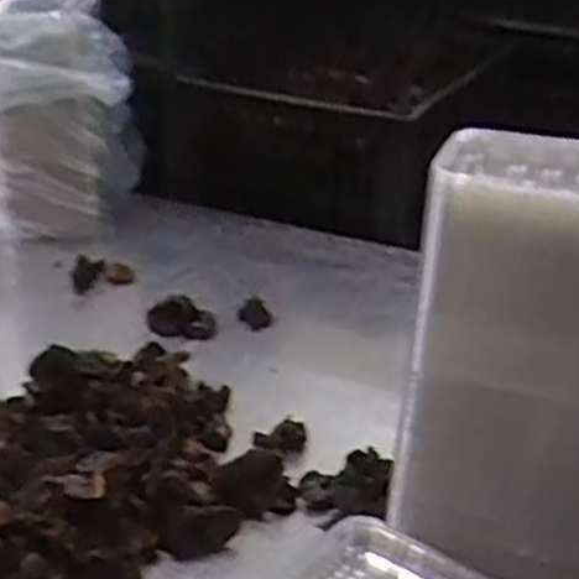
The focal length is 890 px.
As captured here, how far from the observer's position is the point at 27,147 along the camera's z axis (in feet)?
4.020

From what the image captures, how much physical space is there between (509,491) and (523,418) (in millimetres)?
76

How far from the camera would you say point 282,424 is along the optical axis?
2.776 feet

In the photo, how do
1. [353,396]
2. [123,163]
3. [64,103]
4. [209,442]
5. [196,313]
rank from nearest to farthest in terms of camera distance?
[209,442] < [353,396] < [196,313] < [64,103] < [123,163]

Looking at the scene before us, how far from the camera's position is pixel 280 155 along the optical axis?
1419 millimetres

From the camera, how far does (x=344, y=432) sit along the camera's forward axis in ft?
3.070

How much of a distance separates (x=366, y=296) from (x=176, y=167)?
511 mm

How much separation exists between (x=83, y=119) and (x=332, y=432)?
590 millimetres

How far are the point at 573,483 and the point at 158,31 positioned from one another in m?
1.113

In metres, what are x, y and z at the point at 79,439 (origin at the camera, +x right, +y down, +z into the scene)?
(-0.170, 0.122, 0.725)

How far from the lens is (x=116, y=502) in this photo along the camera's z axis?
67.8 centimetres

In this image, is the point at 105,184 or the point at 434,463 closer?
the point at 434,463

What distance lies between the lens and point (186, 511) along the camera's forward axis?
690 mm

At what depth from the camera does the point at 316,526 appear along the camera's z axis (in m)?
0.715

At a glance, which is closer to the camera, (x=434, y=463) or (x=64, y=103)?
(x=434, y=463)

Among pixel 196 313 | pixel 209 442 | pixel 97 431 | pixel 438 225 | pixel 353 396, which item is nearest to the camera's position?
pixel 438 225

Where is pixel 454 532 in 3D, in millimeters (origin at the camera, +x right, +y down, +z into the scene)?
(128, 188, 673)

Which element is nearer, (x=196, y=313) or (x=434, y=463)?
(x=434, y=463)

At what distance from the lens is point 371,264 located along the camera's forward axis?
4.025 ft

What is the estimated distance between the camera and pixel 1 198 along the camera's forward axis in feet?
4.164

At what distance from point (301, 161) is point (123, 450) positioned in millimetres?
791

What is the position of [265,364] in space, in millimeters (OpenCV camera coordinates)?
(-26, 81, 958)

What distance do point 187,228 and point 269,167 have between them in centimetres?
17.8
